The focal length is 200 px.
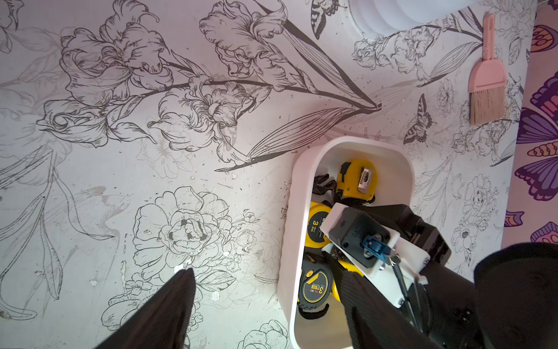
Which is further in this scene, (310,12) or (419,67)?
(419,67)

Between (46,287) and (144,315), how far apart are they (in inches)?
8.83

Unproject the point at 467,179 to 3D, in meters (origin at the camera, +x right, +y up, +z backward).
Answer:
(0.414, -0.015, -0.409)

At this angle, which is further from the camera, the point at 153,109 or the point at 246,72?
the point at 246,72

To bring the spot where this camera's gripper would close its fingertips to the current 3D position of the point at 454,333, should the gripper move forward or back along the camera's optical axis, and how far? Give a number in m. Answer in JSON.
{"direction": "forward", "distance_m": 0.048}

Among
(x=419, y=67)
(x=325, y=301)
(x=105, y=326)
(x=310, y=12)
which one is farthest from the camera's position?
(x=419, y=67)

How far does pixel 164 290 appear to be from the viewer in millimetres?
77

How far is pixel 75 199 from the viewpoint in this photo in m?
0.19

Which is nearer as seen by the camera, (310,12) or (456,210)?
(310,12)

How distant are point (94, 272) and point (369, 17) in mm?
426

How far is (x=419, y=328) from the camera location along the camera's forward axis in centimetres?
15.7

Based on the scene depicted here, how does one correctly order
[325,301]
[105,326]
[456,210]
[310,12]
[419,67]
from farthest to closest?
[456,210] > [419,67] > [325,301] > [310,12] > [105,326]

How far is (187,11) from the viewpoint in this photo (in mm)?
208

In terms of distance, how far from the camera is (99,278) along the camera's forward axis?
0.669 ft

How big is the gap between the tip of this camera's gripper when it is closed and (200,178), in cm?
16.3

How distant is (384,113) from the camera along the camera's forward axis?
314 mm

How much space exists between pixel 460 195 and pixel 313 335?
1.321ft

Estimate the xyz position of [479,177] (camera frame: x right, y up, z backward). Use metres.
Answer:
(0.456, -0.013, -0.425)

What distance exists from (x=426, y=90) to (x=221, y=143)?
1.192 feet

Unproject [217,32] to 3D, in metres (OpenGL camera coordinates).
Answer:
(-0.059, 0.146, -0.219)

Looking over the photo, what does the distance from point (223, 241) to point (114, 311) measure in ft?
0.42

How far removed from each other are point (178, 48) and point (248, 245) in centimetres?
23.0

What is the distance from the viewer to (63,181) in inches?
7.35

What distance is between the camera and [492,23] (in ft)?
1.23

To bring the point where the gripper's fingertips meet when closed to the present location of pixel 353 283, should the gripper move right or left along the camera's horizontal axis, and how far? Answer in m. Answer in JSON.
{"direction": "right", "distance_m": 0.039}

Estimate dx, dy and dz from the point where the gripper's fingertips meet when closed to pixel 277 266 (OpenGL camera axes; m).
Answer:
(0.009, -0.075, -0.179)

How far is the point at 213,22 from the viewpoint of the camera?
0.22m
